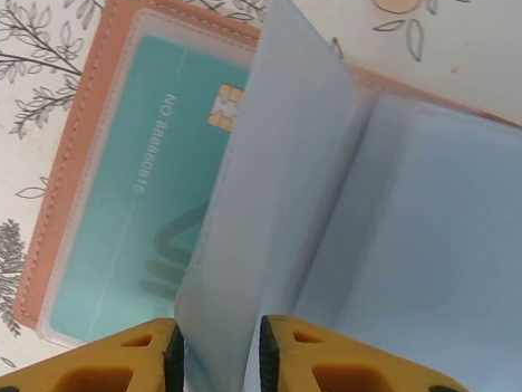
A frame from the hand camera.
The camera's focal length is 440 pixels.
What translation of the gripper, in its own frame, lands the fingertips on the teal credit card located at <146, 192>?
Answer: Travel 2.1 cm to the left, 1.3 cm up and 4.2 cm forward.
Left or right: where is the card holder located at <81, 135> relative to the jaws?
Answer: Hmm, left.
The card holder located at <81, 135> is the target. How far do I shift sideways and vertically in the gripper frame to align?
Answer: To center the card holder located at <81, 135> on the tool axis, the gripper moves 4.1 cm to the left and 2.7 cm up.
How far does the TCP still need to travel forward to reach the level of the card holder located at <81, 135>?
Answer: I'd say 5.1 cm.
